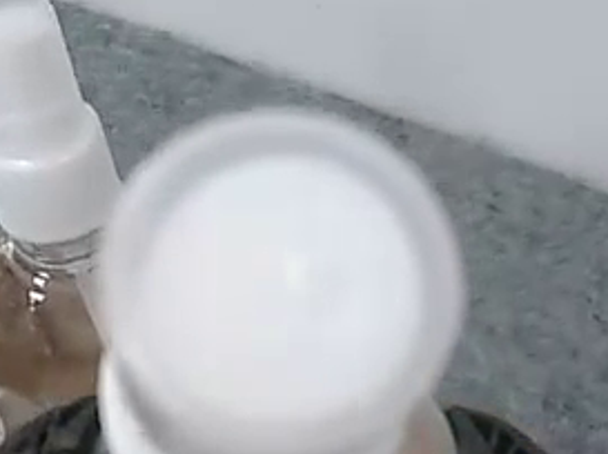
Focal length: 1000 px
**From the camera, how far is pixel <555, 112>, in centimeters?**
34.6 centimeters.

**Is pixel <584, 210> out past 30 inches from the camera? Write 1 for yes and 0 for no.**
0

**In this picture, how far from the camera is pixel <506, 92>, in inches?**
13.7 inches.

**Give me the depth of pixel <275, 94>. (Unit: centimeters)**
37.2 centimeters.

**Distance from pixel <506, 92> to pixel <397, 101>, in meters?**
0.043 meters.

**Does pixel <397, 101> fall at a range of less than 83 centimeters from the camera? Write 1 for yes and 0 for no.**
1

